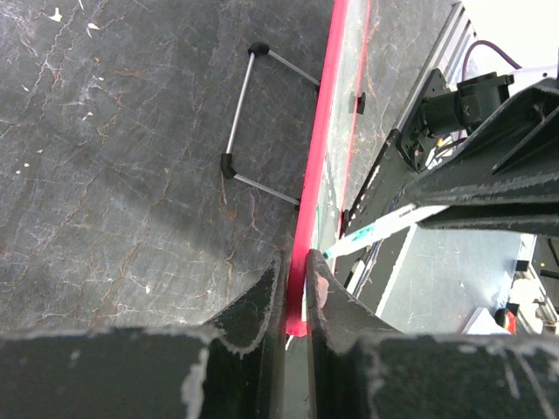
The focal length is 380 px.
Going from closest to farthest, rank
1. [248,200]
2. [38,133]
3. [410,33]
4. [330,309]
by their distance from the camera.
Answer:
[330,309], [38,133], [248,200], [410,33]

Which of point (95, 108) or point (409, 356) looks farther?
point (95, 108)

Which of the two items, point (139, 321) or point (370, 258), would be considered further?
point (370, 258)

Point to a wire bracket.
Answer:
(239, 107)

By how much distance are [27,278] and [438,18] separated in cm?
73.2

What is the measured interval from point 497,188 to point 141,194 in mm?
274

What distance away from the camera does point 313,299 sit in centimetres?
9.8

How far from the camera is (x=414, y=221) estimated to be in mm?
180

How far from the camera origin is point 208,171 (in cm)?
37.1

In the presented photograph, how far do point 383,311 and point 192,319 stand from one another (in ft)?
0.949

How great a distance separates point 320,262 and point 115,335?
0.315ft

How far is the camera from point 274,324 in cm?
8.3

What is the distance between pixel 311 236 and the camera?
139 mm

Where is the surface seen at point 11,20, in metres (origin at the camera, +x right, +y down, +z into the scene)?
(-0.192, -0.136, 0.282)

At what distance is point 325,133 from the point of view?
0.479 feet

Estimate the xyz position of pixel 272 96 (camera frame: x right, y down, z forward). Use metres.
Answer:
(-0.008, -0.127, 0.424)

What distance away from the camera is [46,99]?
0.292 metres

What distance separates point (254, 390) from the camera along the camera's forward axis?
0.178 ft
